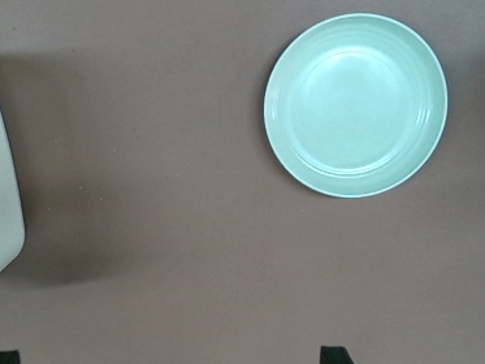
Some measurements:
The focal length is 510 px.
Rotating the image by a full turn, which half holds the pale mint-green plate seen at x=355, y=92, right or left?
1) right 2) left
1) right
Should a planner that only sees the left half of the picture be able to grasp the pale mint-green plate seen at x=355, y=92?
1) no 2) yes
1) no
